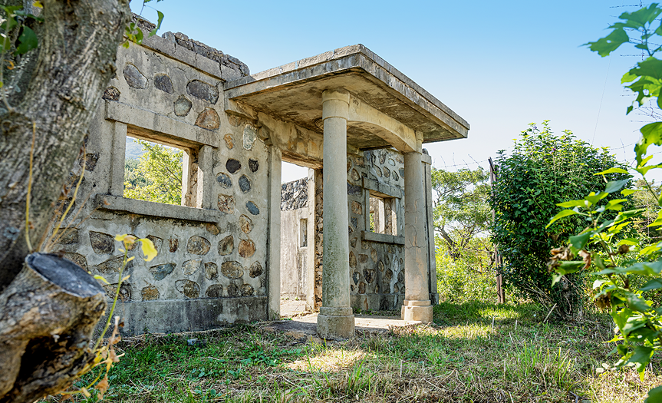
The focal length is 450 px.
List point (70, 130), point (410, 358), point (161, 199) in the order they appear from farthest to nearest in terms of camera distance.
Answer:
point (161, 199) → point (410, 358) → point (70, 130)

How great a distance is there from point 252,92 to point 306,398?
146 inches

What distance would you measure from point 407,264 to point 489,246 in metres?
7.31

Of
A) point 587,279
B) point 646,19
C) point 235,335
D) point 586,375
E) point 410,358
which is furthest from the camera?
point 587,279

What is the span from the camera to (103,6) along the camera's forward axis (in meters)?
1.47

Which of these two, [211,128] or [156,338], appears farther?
[211,128]

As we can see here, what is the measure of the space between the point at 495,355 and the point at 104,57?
3.57m

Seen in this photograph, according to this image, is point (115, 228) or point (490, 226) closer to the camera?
point (115, 228)

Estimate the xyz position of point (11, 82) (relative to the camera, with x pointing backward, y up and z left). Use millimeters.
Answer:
(-1452, 386, 1035)

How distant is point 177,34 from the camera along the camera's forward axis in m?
5.22

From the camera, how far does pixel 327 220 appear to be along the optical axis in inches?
196

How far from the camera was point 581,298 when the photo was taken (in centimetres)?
573

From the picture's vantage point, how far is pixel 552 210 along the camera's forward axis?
589cm

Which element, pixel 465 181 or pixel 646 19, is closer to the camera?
pixel 646 19

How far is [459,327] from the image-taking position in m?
5.54

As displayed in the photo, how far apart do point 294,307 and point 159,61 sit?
5.57 m

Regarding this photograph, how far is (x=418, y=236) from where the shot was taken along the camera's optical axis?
251 inches

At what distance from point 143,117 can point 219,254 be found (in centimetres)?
175

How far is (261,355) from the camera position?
4.00 metres

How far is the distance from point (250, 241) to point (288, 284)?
5.60 m

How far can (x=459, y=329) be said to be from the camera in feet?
17.4

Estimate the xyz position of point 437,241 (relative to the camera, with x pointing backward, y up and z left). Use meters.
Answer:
(-14.48, -1.29, -3.45)

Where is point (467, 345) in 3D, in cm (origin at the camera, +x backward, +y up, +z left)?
(-426, -137, -130)
